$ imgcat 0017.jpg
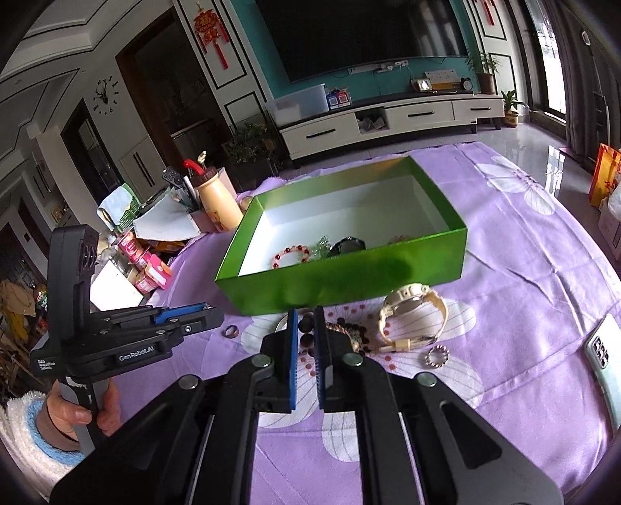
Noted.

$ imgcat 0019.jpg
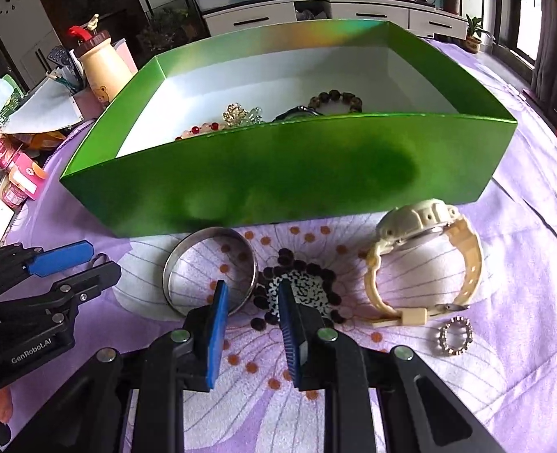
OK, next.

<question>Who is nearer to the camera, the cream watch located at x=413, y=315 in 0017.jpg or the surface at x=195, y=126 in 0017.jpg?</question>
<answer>cream watch located at x=413, y=315 in 0017.jpg</answer>
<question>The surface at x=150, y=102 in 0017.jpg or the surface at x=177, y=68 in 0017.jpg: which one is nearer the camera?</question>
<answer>surface at x=150, y=102 in 0017.jpg</answer>
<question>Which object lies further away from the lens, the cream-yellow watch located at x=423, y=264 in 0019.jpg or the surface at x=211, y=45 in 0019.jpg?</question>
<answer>surface at x=211, y=45 in 0019.jpg</answer>
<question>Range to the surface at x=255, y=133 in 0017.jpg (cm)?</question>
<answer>182</answer>
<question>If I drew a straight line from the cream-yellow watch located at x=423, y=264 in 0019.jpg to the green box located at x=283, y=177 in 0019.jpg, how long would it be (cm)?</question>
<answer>10</answer>
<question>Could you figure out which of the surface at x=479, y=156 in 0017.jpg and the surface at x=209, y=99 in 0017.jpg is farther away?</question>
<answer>surface at x=209, y=99 in 0017.jpg</answer>
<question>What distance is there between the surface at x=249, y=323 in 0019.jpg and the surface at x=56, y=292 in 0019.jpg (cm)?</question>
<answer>11</answer>
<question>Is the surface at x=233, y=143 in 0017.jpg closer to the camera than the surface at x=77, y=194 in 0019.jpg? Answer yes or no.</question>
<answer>no</answer>
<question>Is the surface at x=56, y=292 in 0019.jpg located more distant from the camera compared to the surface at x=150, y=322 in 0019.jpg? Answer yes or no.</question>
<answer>no</answer>
